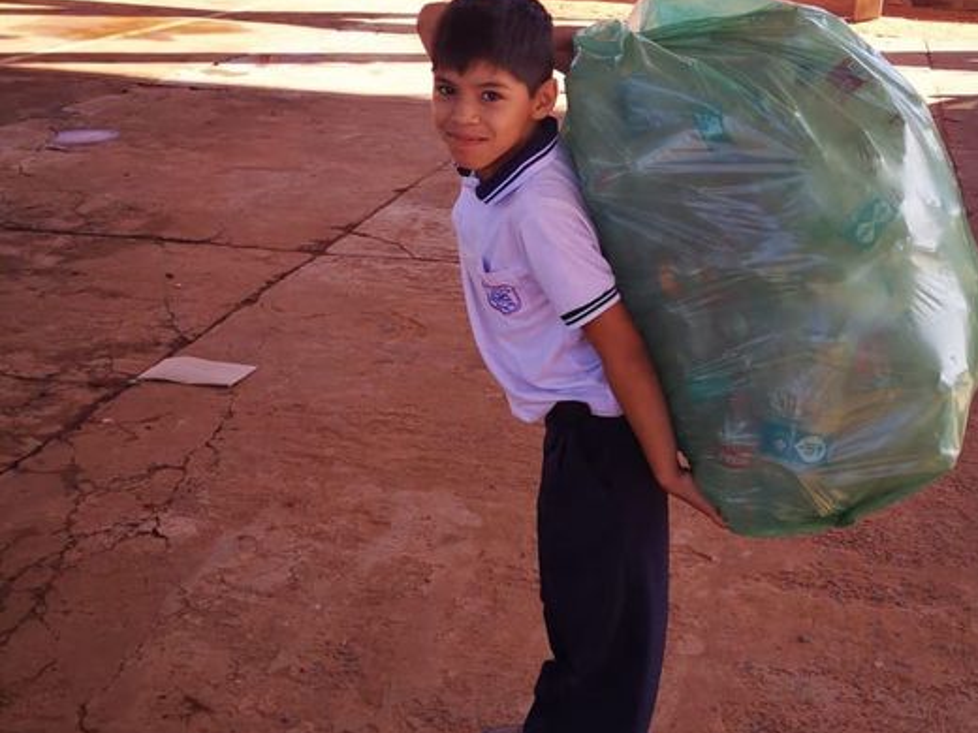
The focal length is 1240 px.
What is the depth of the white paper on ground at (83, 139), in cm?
660.5
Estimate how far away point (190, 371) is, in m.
3.697
